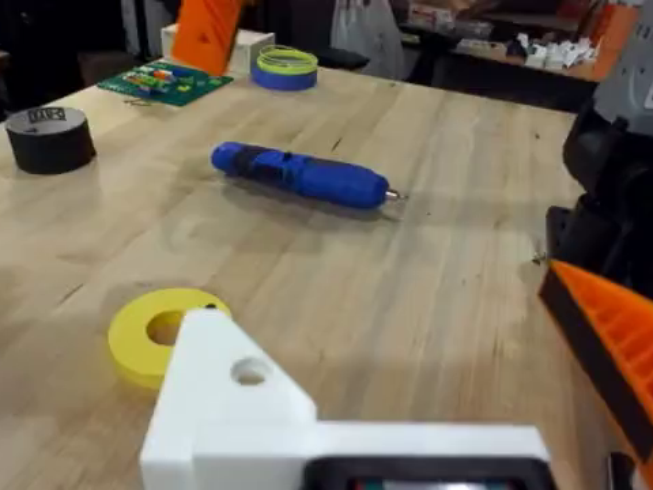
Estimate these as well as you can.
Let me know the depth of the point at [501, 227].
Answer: ~554 mm
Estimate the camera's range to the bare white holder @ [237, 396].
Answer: ~124 mm
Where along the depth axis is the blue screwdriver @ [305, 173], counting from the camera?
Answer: ~538 mm
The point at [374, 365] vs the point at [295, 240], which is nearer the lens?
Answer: The point at [374, 365]
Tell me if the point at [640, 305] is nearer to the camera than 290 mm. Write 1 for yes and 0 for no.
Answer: 1
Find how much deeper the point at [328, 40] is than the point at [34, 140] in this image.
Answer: ~1000 mm
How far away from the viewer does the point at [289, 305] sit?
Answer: ~416 mm
